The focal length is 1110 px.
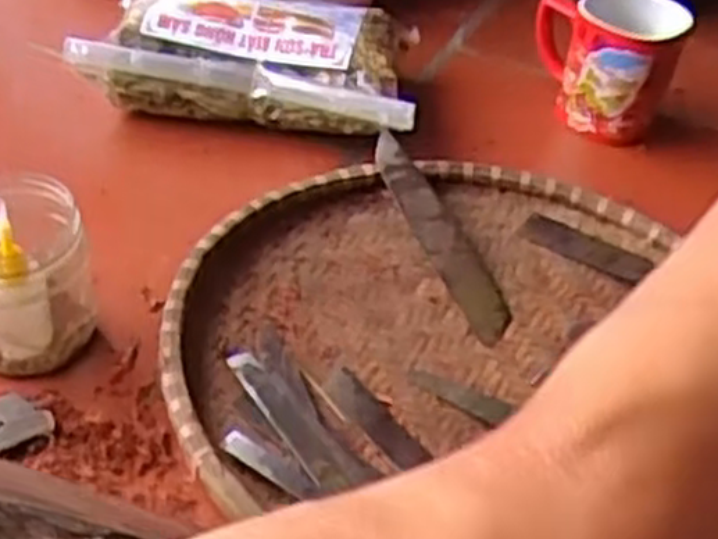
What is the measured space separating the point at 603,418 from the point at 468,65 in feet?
2.357

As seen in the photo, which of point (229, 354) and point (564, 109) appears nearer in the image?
point (229, 354)

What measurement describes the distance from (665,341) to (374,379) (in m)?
0.427

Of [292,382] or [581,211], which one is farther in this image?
[581,211]

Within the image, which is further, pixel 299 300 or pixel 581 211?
pixel 581 211

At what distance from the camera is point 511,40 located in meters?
0.923

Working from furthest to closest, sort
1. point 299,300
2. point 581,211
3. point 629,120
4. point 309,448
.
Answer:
point 629,120
point 581,211
point 299,300
point 309,448

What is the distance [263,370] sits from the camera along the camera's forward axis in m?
0.587

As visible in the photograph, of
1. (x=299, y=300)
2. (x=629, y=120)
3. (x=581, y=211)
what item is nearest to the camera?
(x=299, y=300)

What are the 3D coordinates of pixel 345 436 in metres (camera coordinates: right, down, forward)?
(-0.007, 0.084, 0.563)

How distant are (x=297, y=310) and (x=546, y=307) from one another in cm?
14.5

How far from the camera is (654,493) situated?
0.162 m

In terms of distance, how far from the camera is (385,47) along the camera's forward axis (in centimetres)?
77.5

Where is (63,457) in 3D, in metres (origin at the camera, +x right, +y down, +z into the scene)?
(-0.146, 0.093, 0.544)

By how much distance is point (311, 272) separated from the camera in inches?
26.00

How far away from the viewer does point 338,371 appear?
23.72 inches

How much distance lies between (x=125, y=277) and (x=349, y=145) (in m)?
0.193

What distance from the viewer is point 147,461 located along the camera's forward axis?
1.791 feet

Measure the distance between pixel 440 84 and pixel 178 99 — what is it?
201mm

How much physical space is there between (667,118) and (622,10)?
0.110 meters

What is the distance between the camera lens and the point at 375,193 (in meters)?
0.707

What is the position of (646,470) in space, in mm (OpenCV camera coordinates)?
(40, 28, 163)

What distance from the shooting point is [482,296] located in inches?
25.54
